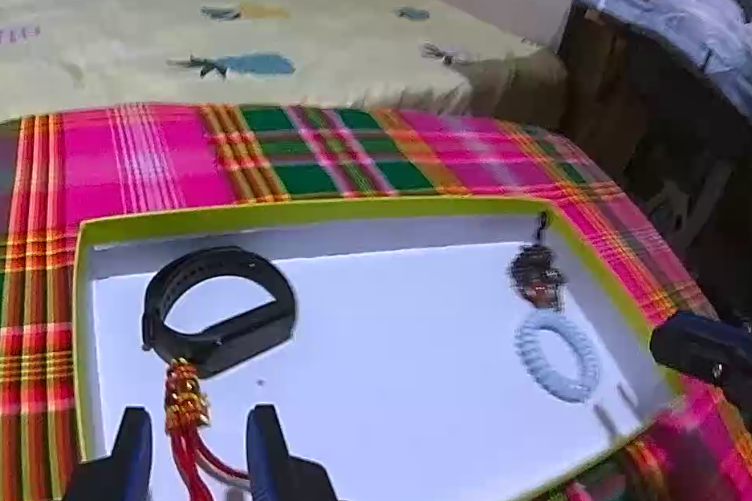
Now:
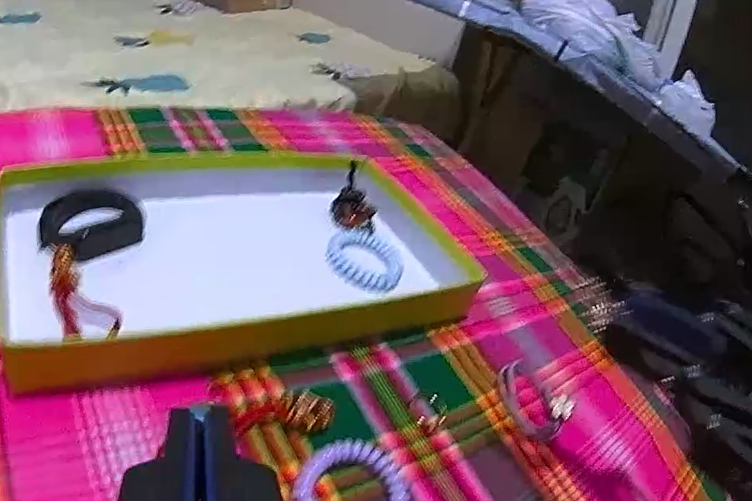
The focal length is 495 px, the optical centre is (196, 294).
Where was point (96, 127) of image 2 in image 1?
[204, 135]
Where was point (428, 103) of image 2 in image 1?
[540, 94]
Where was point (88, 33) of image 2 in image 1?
[170, 4]
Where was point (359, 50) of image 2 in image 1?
[464, 29]
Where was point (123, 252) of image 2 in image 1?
[267, 354]
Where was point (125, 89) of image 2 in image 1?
[222, 71]
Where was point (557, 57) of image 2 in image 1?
[702, 68]
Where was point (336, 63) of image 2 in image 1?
[445, 45]
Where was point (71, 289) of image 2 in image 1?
[198, 437]
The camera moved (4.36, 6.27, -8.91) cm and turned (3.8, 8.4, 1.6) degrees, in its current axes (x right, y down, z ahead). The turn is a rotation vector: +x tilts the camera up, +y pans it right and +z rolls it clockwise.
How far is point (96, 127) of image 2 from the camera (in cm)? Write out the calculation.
In image 1: (204, 135)
Lens distortion: too large to triangulate
Estimated depth ≈ 41.3 cm
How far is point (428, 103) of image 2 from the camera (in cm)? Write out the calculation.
In image 1: (540, 94)
Lens distortion: too large to triangulate
Estimated depth ≈ 103.8 cm
